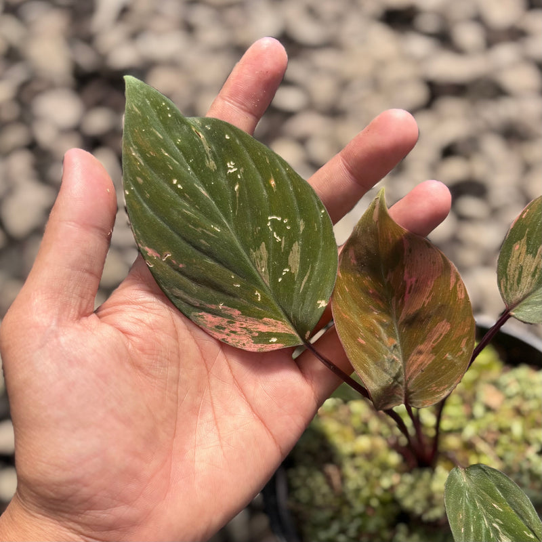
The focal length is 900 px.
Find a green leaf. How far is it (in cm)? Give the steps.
Location: (224, 225)
Endpoints: (127, 78), (307, 335)
Span in pixels = sqrt((307 - 127)**2 + (335 - 78)**2) = 314 px
Actual span ~ 10.5 cm
Distance = focal length * actual span / span in pixels = 900 * 10.5 / 314 = 30.1 cm
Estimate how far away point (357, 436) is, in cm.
36.7
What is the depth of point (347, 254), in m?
0.29
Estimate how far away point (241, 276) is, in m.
0.30
